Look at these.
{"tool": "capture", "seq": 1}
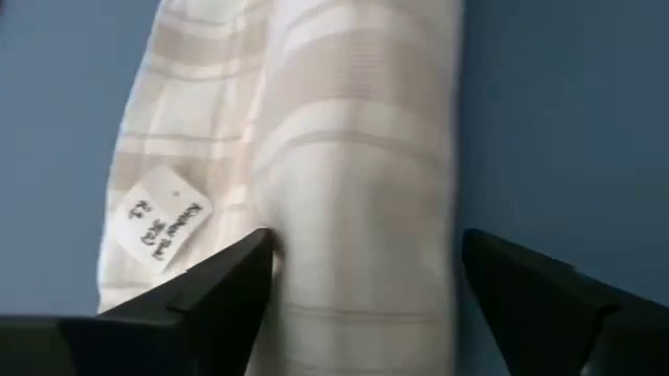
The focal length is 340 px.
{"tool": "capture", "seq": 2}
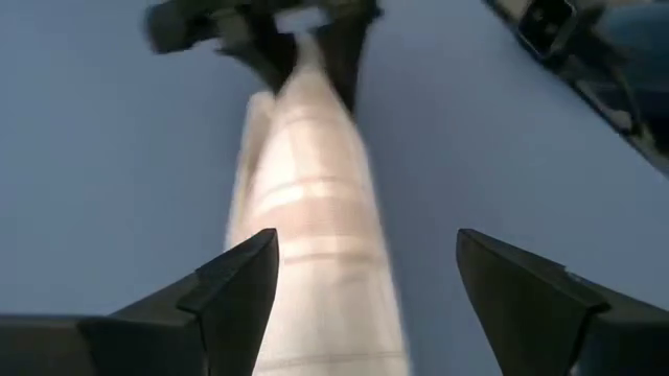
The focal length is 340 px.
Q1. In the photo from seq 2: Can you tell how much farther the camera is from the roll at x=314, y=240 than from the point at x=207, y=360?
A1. About 10.7cm further away.

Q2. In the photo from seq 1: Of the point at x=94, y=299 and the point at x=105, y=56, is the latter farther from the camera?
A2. yes

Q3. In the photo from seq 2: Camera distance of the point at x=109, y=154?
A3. Roughly 26.1cm.

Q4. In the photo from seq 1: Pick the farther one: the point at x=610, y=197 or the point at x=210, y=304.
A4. The point at x=610, y=197, by depth.

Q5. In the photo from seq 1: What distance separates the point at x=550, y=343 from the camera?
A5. About 6.9cm from the camera.

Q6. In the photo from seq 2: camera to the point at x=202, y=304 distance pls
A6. Close to 6.1cm.

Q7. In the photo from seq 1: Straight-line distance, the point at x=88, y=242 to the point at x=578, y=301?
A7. approx 24.7cm

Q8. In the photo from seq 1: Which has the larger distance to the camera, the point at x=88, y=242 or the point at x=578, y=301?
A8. I think the point at x=88, y=242.

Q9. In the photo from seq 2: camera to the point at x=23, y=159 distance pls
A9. Close to 25.9cm.

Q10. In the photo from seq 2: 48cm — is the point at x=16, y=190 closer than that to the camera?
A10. yes

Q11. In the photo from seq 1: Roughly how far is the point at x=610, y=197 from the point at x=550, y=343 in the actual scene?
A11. approx 6.6cm

